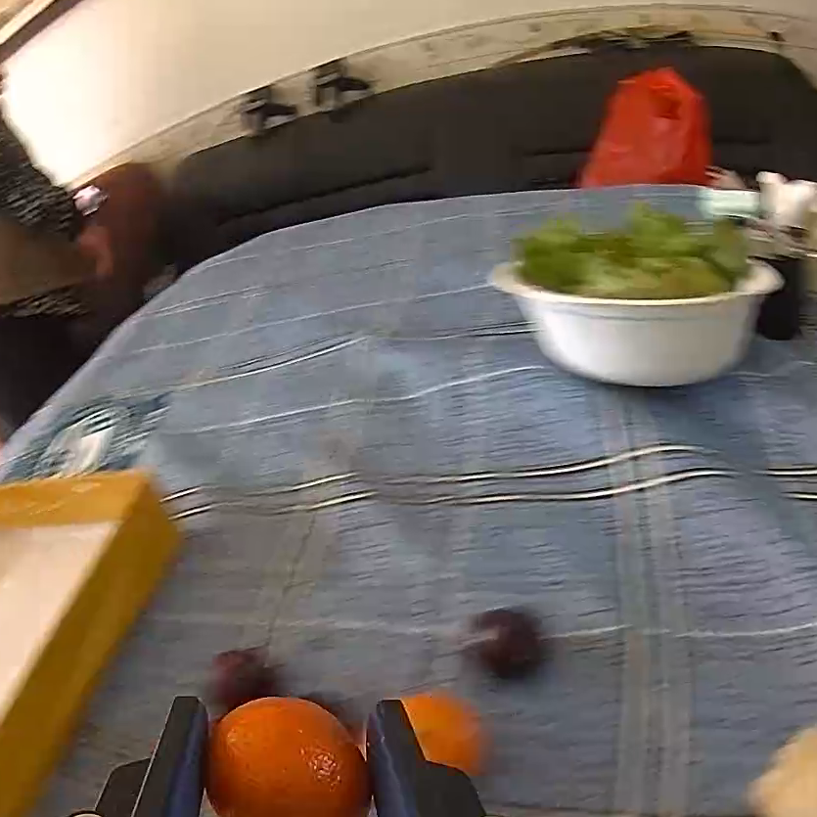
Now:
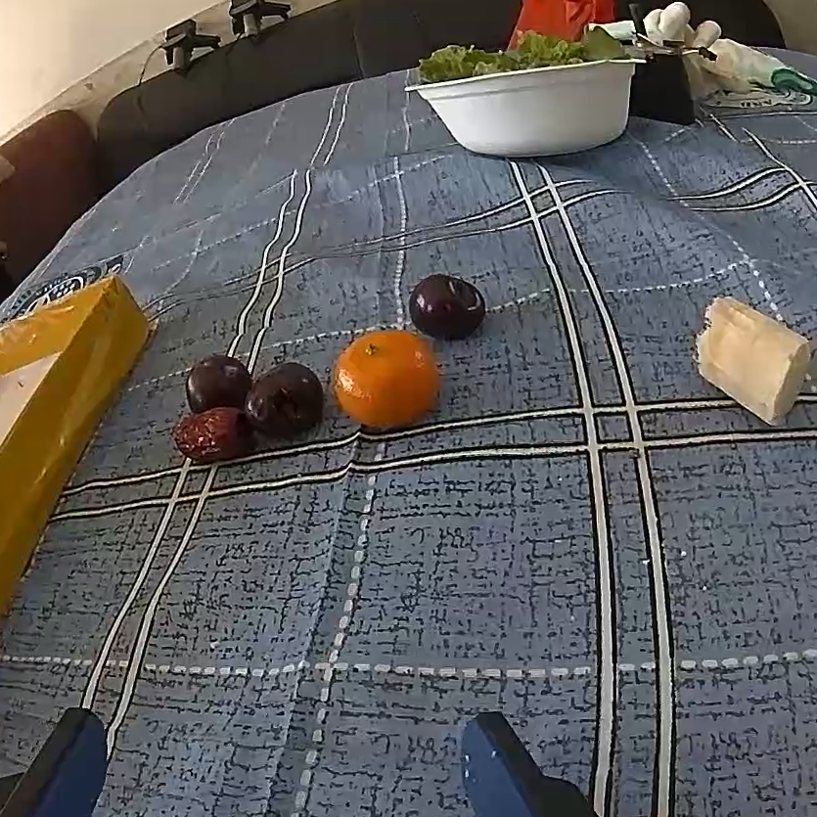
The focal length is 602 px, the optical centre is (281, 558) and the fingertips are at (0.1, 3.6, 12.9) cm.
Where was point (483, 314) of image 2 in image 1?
[543, 655]
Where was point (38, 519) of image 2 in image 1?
[48, 766]
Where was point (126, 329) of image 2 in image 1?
[155, 538]
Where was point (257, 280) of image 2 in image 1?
[296, 503]
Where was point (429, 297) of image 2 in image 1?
[484, 639]
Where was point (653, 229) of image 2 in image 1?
[749, 543]
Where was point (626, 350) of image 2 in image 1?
[686, 741]
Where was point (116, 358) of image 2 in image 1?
[139, 580]
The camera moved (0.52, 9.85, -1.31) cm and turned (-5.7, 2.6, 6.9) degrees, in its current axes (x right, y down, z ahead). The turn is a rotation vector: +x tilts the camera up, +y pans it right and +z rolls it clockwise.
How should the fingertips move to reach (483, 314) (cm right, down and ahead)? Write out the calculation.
Match in image 1: (543, 655)
Lens distortion: too large to triangulate
Depth ~ 20.9 cm
Right of the camera ~ 7.8 cm
Down from the camera ~ -9.4 cm
From the fingertips = (right, down, depth) - fingertips = (7.8, -9.4, 20.9) - (0.1, 3.6, 12.9) = (7.7, -13.0, 8.0) cm
Between the fingers? no
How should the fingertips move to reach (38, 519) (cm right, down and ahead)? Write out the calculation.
Match in image 1: (48, 766)
Lens distortion: too large to triangulate
Depth ~ 25.5 cm
Right of the camera ~ -10.9 cm
Down from the camera ~ -1.8 cm
From the fingertips = (right, down, depth) - fingertips = (-10.9, -1.8, 25.5) - (0.1, 3.6, 12.9) = (-11.0, -5.4, 12.6) cm
Between the fingers? no
